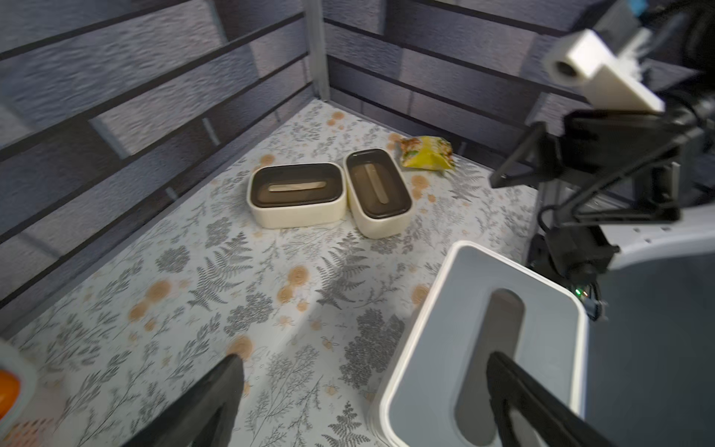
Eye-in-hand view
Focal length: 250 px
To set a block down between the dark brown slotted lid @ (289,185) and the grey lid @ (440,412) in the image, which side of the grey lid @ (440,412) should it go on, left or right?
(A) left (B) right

A

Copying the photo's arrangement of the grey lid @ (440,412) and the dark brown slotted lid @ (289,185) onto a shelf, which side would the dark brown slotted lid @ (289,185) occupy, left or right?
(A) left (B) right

A

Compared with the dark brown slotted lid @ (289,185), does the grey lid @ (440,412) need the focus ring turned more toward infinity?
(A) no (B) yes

A

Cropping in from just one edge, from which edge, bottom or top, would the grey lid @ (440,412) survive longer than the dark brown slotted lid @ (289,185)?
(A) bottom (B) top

B

